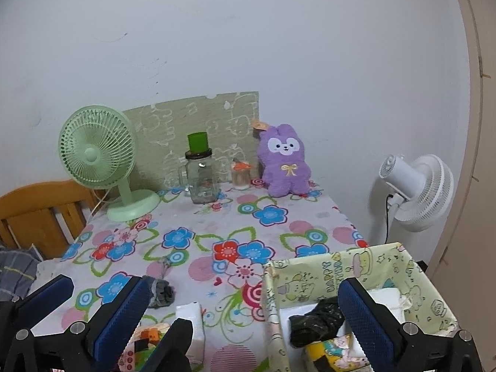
Operator: Does moving the yellow pack to the image centre require decreasing its x-coordinate?
Robot: Yes.
Operator: Would pulling the yellow-green patterned box at (x=330, y=269) to the left bring it closer to the centre of the photo?
Robot: Yes.
Operator: Cropping away the half of the image with the yellow pack, which half would be kept, left or right?
Robot: Left.
Operator: To drag the yellow-green patterned box at (x=330, y=269) toward the centre of the photo, which way should it be pulled, right or left?
Robot: Left.
